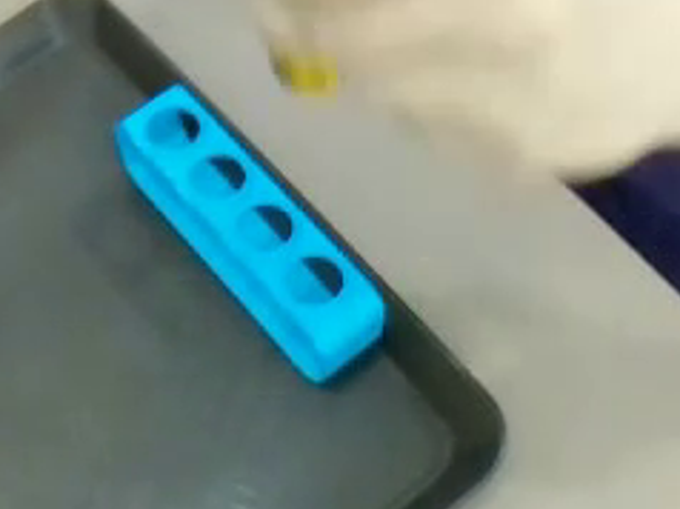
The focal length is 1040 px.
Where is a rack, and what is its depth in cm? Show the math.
Location: (247, 230)
Endpoints: (141, 103), (362, 358)
Span in pixels = √((362 − 141)² + (358 − 103)²) = 337 px
Physical span ≈ 17.8 cm
Distance from the camera = focal length × physical span ÷ span in pixels = 1040 × 17.8 ÷ 337 = 54.9 cm
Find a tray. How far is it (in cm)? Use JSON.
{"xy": [47, 436], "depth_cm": 53.7}
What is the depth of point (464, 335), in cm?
54.4
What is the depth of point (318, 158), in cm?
58.7
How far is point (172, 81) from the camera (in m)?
0.578
